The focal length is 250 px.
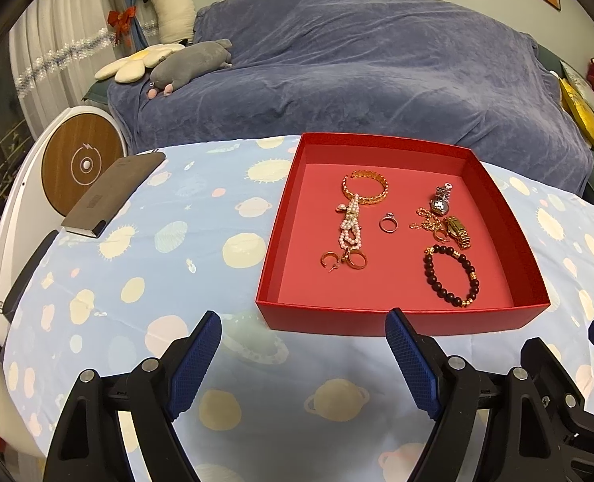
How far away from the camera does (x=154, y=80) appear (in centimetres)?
80.2

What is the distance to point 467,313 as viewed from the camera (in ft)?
0.433

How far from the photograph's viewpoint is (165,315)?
203 mm

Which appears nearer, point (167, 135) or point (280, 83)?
point (280, 83)

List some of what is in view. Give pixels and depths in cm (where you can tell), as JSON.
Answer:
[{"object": "hoop earring", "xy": [345, 259]}, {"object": "folded white pearl strand", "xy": [351, 227]}, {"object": "shallow square tray", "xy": [409, 274], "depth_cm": 20.9}, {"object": "gold wristwatch", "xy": [458, 230], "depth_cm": 22.1}, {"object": "pale blue planet-print tablecloth", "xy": [191, 237], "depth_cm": 26.6}, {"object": "gold chain-link bangle", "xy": [366, 188]}]

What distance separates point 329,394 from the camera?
5.94 inches

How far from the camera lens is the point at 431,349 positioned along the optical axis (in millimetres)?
73

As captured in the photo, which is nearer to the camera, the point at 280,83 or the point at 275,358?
the point at 275,358

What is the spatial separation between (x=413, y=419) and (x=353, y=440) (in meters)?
0.046

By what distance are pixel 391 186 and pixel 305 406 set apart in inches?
10.37

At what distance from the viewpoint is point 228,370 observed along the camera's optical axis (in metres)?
0.168

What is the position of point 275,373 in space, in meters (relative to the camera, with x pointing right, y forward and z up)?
(-0.017, 0.165, -0.099)

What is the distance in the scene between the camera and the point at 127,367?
16.6cm

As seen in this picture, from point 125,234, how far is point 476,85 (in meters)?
1.237

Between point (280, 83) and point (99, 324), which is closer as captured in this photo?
point (99, 324)

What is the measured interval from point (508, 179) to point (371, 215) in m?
0.290

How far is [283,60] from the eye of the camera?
3.001 feet

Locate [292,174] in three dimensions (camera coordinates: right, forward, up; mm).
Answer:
(-5, 248, 69)
